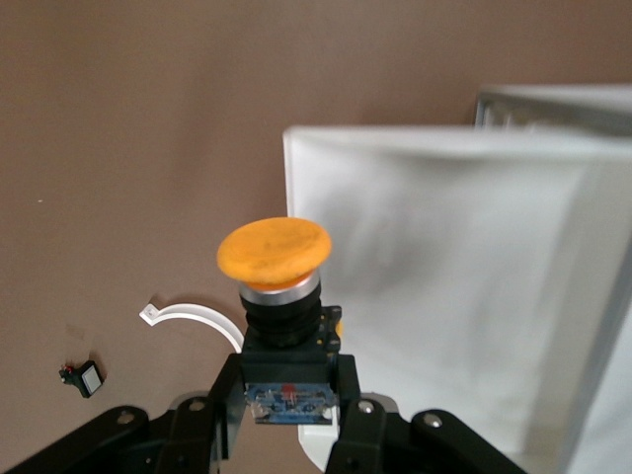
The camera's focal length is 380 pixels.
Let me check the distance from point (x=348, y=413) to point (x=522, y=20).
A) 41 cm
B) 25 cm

A

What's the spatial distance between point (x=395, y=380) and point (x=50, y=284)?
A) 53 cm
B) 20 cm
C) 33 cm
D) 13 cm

A

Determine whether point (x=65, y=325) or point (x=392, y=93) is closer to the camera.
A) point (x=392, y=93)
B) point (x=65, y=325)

A

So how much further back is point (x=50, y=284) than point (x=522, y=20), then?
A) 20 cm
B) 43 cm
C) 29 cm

A

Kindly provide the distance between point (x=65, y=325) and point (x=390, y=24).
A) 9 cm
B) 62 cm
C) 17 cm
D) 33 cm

B

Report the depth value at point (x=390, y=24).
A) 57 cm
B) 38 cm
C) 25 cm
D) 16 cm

B

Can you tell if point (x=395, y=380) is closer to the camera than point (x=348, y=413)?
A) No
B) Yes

A

